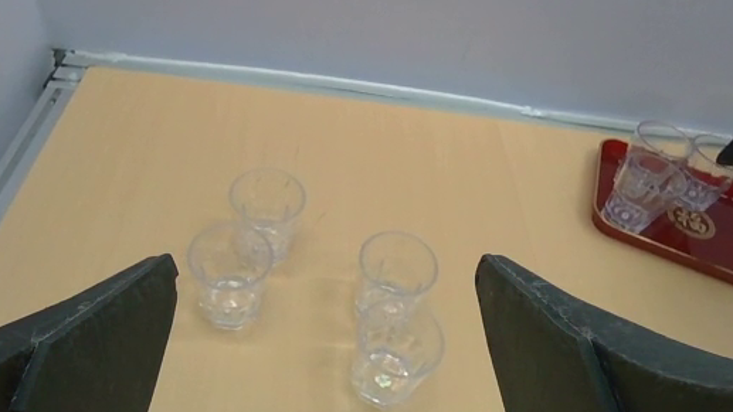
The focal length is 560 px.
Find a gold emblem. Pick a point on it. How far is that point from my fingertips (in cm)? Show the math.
Where the fingertips would meet: pixel (326, 266), depth ~ 14.9 cm
Gold emblem: pixel (692, 222), depth ~ 62.7 cm
Forward = object depth - fingertip depth = 62.7 - 14.9 = 47.8 cm
Right of the fingertips ~ 39.8 cm
Down from the fingertips ~ 0.3 cm
Distance = sqrt(forward**2 + right**2 + down**2) = sqrt(47.8**2 + 39.8**2 + 0.3**2) = 62.2 cm
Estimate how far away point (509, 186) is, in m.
0.624
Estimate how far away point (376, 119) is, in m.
0.667
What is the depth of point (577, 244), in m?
0.578
